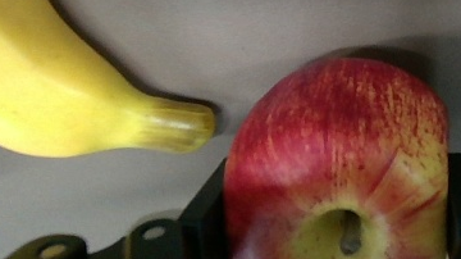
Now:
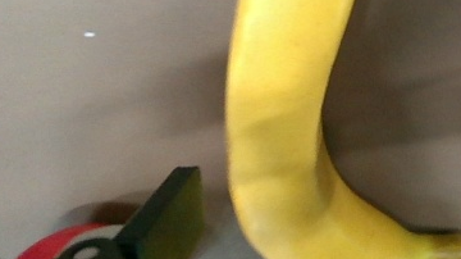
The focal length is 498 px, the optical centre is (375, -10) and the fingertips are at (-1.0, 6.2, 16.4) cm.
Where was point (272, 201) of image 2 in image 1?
out of view
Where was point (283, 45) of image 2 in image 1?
out of view
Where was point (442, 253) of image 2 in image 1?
[164, 118]
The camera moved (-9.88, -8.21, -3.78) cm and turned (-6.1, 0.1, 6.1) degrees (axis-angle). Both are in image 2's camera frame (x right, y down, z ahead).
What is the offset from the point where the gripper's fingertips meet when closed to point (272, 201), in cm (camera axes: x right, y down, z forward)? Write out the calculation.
Match in image 1: out of view, so can't triangulate
Depth ≈ 16.5 cm
Right of the camera = (x − centre x) × depth / focal length = (272 − 375) × 16.5 / 498 = -3.4 cm
Down from the camera = (y − centre y) × depth / focal length = (201 − (-10)) × 16.5 / 498 = 7.0 cm
From the fingertips = (right, down, depth) − fingertips = (-3.4, 7.0, 16.5) − (-1.0, 6.2, 16.4) = (-2.4, 0.8, 0.1) cm
Between the fingers? maybe
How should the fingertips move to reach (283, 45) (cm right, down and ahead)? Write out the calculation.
Match in image 1: out of view, so can't triangulate
Depth ≈ 14.5 cm
Right of the camera = (x − centre x) × depth / focal length = (283 − 375) × 14.5 / 498 = -2.7 cm
Down from the camera = (y − centre y) × depth / focal length = (45 − (-10)) × 14.5 / 498 = 1.6 cm
From the fingertips = (right, down, depth) − fingertips = (-2.7, 1.6, 14.5) − (-1.0, 6.2, 16.4) = (-1.7, -4.6, -1.9) cm
Between the fingers? no
